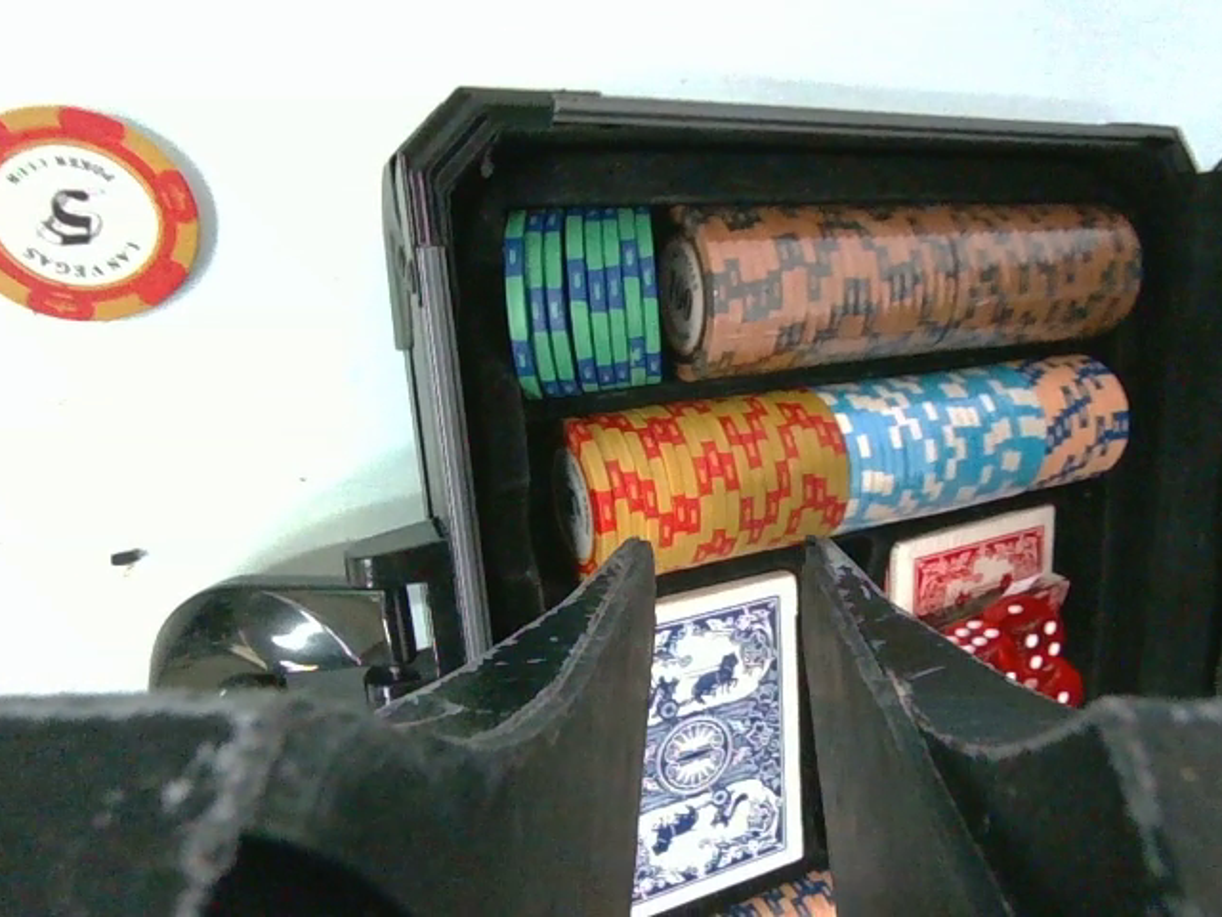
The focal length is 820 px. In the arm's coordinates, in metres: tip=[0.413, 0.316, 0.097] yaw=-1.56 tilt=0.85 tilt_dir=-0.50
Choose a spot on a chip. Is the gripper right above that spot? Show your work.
Chip: pixel (63, 191)
Going straight down, the gripper lands at: (654, 518)
Gap right in the picture ≈ -0.102 m
Gap up in the picture ≈ 0.066 m
Picture right, in the arm's axes = (cos(yaw), sin(yaw)) = (cos(-1.56), sin(-1.56)) = (0.011, -1.000)
Picture up, in the arm's axes = (-sin(yaw), cos(yaw)) = (1.000, 0.011)
Move = gap right · picture right + gap up · picture up = -0.102 · (0.011, -1.000) + 0.066 · (1.000, 0.011) = (0.065, 0.103) m
Target = tip + move = (0.413, 0.316) + (0.065, 0.103) = (0.478, 0.419) m
Length of the move = √(0.065² + 0.103²) = 0.122 m
Lined up (within 0.02 m)? 0.122 ≥ 0.02, so no
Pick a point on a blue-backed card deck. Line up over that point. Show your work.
Blue-backed card deck: pixel (720, 807)
Going straight down, the gripper lands at: (654, 518)
Gap right in the picture ≈ 0.029 m
Gap up in the picture ≈ -0.090 m
Picture right, in the arm's axes = (cos(yaw), sin(yaw)) = (cos(-1.56), sin(-1.56)) = (0.011, -1.000)
Picture up, in the arm's axes = (-sin(yaw), cos(yaw)) = (1.000, 0.011)
Move = gap right · picture right + gap up · picture up = 0.029 · (0.011, -1.000) + (-0.090) · (1.000, 0.011) = (-0.090, -0.030) m
Target = tip + move = (0.413, 0.316) + (-0.090, -0.030) = (0.323, 0.286) m
Length of the move = √((-0.090)² + (-0.030)²) = 0.095 m
Lined up already (within 0.02 m)? 0.095 ≥ 0.02, so no
